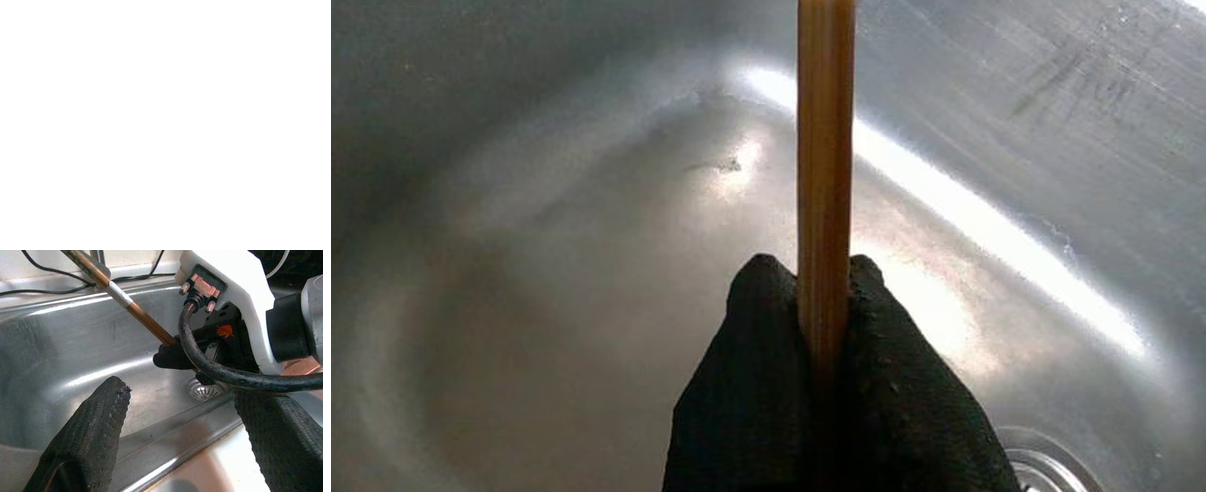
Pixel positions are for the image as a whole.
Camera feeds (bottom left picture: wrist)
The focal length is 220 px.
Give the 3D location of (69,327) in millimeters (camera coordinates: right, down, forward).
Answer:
(-180, -85, 428)

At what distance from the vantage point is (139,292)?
48.9 cm

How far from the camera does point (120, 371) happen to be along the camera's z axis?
1.691 feet

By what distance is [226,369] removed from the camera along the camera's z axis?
0.272 ft

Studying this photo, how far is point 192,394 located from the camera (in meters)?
0.480

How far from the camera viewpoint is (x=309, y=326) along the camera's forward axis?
0.117 m

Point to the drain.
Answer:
(204,389)

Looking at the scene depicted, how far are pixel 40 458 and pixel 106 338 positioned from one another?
43.9 centimetres

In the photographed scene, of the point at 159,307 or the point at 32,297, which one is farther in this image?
the point at 159,307

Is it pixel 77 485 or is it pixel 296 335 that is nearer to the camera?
pixel 77 485

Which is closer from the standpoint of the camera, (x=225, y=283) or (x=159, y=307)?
(x=225, y=283)

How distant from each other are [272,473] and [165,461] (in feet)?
0.193

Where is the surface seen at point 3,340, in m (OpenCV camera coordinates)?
(-0.257, -0.050, 0.354)

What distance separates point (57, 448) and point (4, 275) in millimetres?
506

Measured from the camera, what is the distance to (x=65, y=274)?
46.3 centimetres

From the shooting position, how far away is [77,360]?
462 mm

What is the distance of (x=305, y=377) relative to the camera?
0.078 m

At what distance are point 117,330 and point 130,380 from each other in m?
0.116
